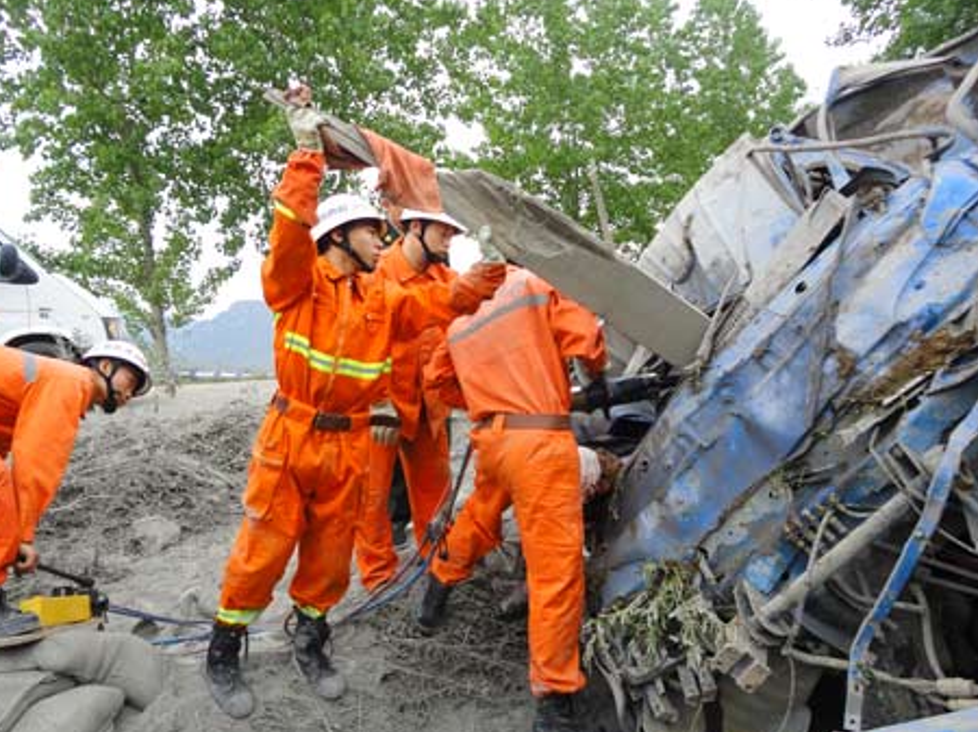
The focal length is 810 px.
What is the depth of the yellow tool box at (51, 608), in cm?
330.2
